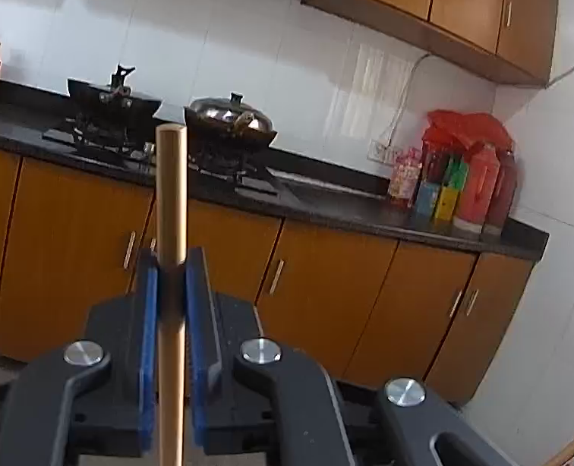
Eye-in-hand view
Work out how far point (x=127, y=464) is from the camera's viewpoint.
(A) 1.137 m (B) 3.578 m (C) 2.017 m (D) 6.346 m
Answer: A
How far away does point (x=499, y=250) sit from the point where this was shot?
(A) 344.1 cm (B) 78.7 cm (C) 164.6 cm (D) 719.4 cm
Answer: C
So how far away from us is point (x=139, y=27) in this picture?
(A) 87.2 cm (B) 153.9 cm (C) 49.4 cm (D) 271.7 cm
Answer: B
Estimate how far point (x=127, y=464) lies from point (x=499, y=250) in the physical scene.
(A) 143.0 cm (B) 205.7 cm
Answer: A
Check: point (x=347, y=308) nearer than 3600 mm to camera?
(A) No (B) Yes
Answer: B
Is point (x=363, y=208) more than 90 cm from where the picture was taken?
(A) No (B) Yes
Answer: B
